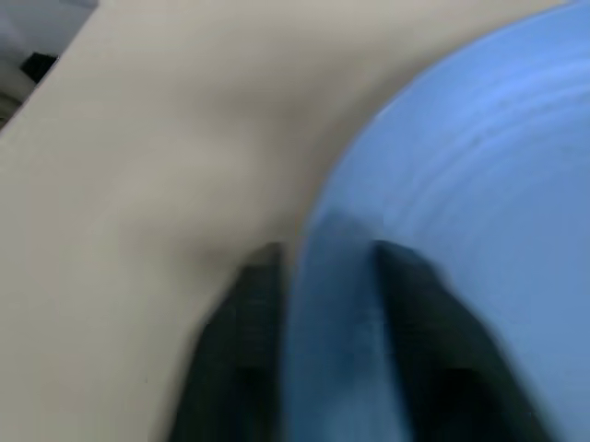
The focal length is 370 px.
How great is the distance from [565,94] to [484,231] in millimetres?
53

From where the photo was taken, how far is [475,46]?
105 millimetres

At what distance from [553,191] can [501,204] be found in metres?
0.02

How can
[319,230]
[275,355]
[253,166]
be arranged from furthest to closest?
[253,166] > [319,230] > [275,355]

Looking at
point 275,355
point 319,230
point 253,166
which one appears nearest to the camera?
point 275,355

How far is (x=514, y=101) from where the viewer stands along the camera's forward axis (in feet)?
0.36

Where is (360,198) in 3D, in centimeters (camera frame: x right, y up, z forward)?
(1.8, 0.6, 9.9)

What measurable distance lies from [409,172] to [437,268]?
2.9 centimetres

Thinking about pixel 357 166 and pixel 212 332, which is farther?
pixel 357 166

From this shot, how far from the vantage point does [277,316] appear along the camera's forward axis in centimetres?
7.2

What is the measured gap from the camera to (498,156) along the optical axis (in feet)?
0.36

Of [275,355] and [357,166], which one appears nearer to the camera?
[275,355]

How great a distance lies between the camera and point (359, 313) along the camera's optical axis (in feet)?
0.29

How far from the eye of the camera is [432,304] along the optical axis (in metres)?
0.07

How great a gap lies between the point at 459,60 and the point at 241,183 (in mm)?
74

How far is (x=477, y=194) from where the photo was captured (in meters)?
0.11

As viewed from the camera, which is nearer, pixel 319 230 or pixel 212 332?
pixel 212 332

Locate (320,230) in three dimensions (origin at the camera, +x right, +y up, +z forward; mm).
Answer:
(6, -2, 92)

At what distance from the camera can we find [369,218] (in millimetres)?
100

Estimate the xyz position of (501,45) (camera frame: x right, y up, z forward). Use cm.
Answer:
(6.1, 5.2, 10.6)

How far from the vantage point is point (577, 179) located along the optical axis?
10.6 cm

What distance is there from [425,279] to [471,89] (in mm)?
66
